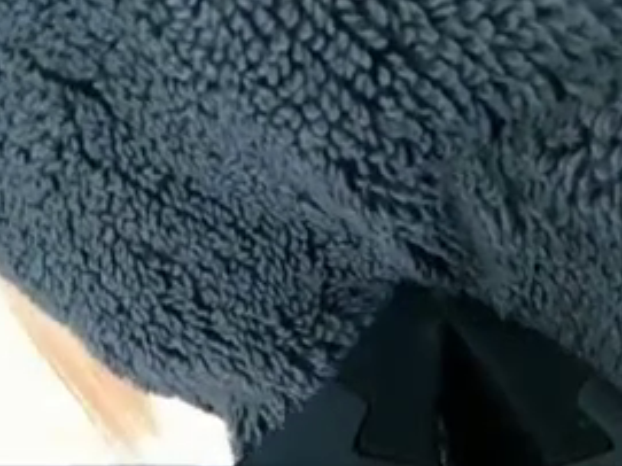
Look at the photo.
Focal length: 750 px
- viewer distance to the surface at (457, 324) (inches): 3
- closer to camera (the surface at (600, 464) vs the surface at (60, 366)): surface at (600, 464)
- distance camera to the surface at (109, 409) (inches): 7
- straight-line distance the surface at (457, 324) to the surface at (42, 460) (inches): 6
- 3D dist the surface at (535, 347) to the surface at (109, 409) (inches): 5
